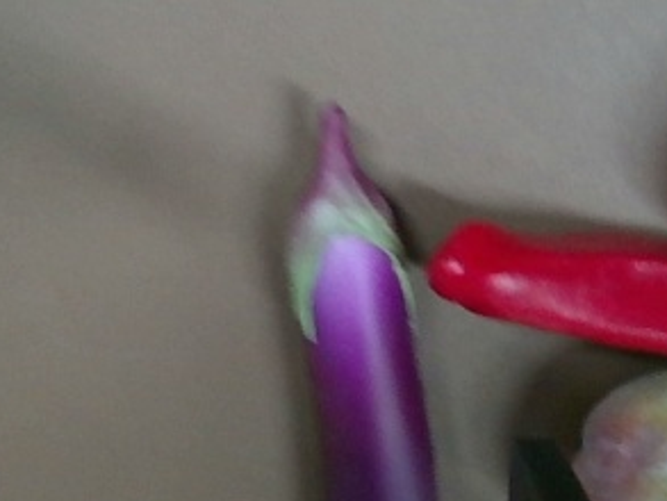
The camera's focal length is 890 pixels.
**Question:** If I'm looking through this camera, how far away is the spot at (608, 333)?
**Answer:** Close to 10.7 in.

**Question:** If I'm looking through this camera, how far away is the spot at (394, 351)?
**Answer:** Close to 10.9 in.

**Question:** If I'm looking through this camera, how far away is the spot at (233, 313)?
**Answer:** Close to 12.2 in.

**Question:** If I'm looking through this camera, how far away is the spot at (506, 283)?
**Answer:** Close to 10.1 in.

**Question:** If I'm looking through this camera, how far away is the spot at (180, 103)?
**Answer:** Close to 11.3 in.

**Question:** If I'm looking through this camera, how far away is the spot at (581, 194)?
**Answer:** Close to 11.8 in.

